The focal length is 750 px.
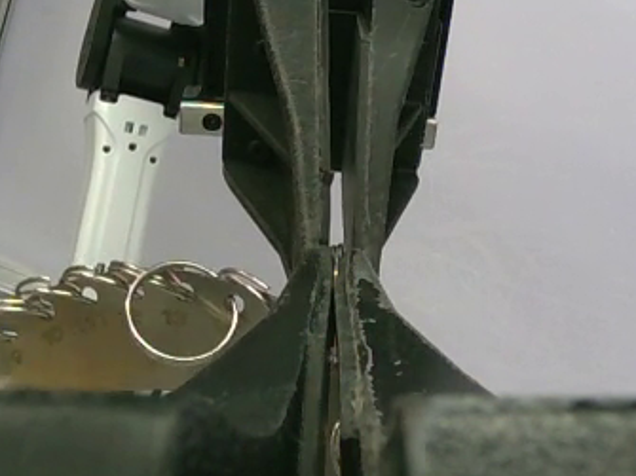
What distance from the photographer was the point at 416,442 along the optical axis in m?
0.04

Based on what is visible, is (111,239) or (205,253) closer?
(111,239)

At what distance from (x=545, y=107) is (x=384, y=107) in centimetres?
64.2

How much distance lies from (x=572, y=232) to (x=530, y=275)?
0.07 metres

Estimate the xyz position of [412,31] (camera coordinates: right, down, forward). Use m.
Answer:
(0.023, -0.050, 0.176)

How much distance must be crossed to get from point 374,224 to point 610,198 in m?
0.70

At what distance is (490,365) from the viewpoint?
0.88m

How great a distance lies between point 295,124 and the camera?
6.59 inches

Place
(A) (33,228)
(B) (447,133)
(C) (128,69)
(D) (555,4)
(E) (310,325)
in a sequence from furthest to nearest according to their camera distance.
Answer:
(A) (33,228) → (B) (447,133) → (D) (555,4) → (C) (128,69) → (E) (310,325)

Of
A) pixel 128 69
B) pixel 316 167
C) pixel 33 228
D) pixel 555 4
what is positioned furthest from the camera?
pixel 33 228

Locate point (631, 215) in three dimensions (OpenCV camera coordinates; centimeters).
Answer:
(34.2, -2.5, 79.9)

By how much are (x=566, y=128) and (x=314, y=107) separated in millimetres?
662

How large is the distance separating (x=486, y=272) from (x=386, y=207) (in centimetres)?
69.3

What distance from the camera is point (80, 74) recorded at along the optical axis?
534 millimetres

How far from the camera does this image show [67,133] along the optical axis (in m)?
0.80

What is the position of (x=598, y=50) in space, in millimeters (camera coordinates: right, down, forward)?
(288, -192, 738)

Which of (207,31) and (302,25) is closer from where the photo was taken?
(302,25)

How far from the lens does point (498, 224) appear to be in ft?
2.67

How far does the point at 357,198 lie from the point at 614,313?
76.2 cm

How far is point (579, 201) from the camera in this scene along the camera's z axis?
31.40 inches

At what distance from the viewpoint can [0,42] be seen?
764mm

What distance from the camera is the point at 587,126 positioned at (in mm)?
767

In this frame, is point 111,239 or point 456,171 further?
point 456,171
